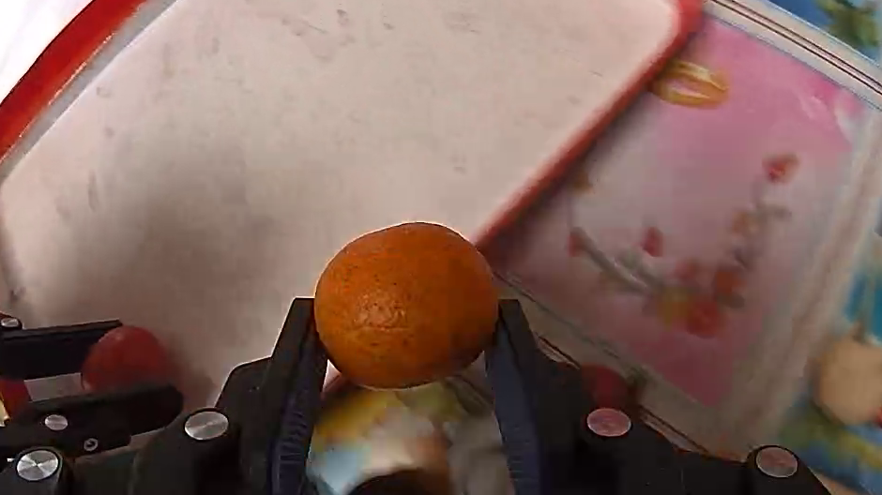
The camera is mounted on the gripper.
In the picture, would the red tomato at (129, 357) be moved right or left to get to the round brown fruit at (404, 302)?
A: left
B: right
Answer: B
The round brown fruit at (404, 302) wider than 2 cm?
A: Yes
B: No
Answer: A
With the camera as the reference point, is the red tomato at (129, 357) closer or farther than the round brown fruit at (404, 302)?
A: closer
B: farther
Answer: B
